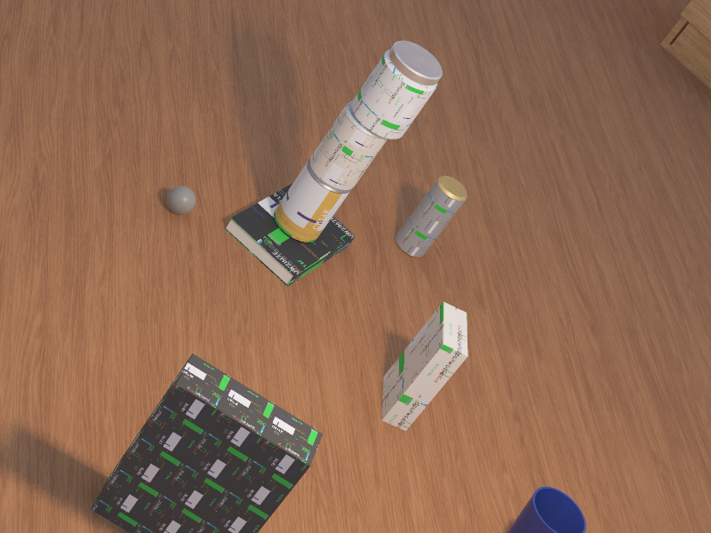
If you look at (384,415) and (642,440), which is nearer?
(384,415)

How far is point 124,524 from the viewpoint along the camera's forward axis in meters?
1.719

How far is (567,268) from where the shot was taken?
2.636 metres

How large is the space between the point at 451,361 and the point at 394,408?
113 mm

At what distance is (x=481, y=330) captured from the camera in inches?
93.30

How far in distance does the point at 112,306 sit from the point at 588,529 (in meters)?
0.731

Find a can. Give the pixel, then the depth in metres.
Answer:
(345, 152), 2.140 metres

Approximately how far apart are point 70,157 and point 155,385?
0.406 meters

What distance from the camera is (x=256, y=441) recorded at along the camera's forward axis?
1.615 meters

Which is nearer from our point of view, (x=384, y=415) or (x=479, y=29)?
(x=384, y=415)

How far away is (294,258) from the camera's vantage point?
2.212 metres

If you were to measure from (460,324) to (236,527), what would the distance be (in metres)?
0.504

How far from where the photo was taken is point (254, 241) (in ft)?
7.211

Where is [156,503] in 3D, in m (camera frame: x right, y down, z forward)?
(-0.216, 0.258, 1.691)

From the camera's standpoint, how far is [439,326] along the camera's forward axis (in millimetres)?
2046

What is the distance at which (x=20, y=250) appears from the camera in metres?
1.960

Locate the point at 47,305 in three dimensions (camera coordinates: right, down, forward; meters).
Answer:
(-0.380, 0.048, 1.915)
